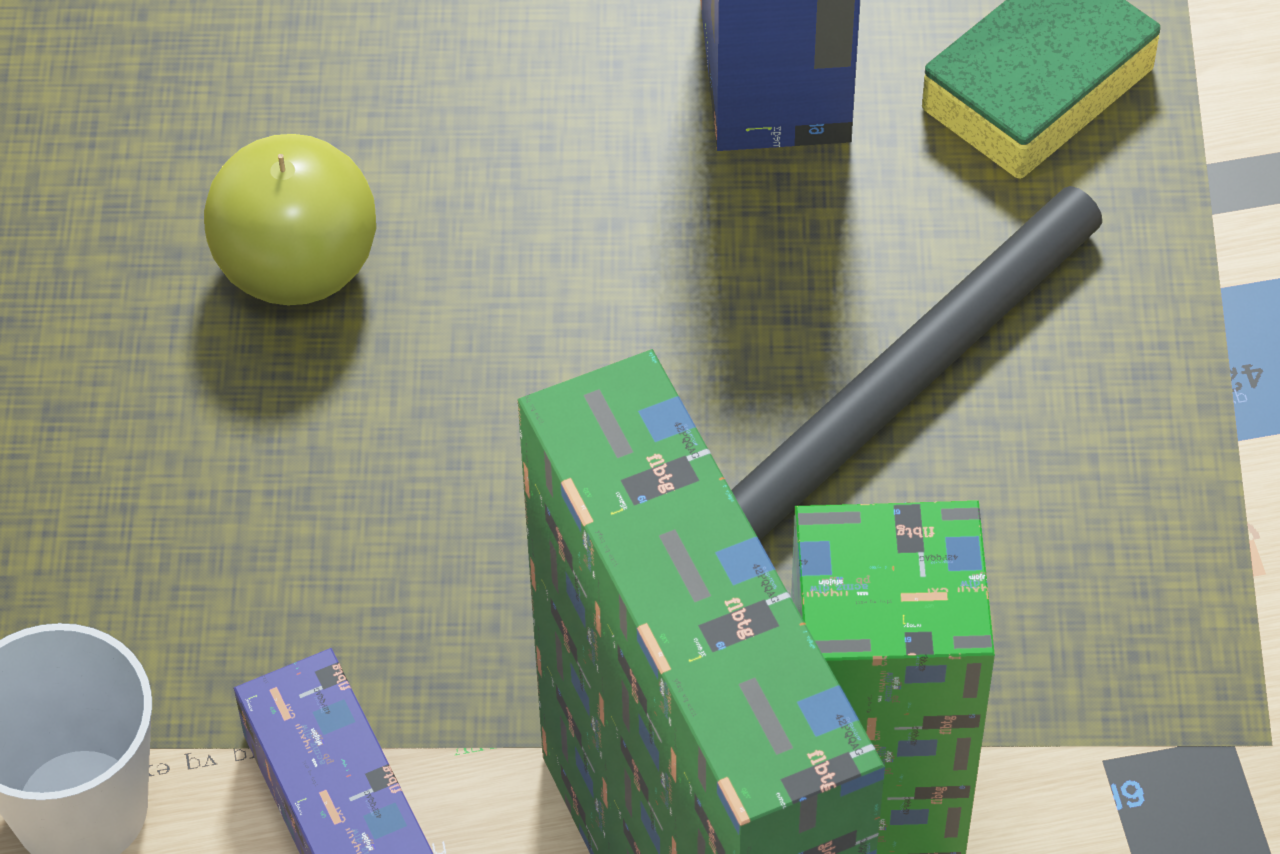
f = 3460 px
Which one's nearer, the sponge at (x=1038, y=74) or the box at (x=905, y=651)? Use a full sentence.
Measured from the camera, the closer of the sponge at (x=1038, y=74) and the box at (x=905, y=651) is the box.

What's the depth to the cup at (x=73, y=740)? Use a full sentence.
In camera coordinates, the cup at (x=73, y=740) has a depth of 1.47 m.

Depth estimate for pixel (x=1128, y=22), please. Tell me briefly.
Along the camera's viewing axis, pixel (x=1128, y=22) is 1.66 m out.

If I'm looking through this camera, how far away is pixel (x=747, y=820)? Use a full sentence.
Judging by eye, pixel (x=747, y=820) is 1.15 m from the camera.

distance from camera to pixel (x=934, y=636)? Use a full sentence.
Relative to the camera, pixel (x=934, y=636) sits at a depth of 1.26 m.

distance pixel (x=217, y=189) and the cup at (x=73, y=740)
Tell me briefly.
Straight-line distance, pixel (x=217, y=189) to the cup at (x=73, y=740): 0.27 m.

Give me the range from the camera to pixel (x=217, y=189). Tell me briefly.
Pixel (x=217, y=189) is at a depth of 1.57 m.

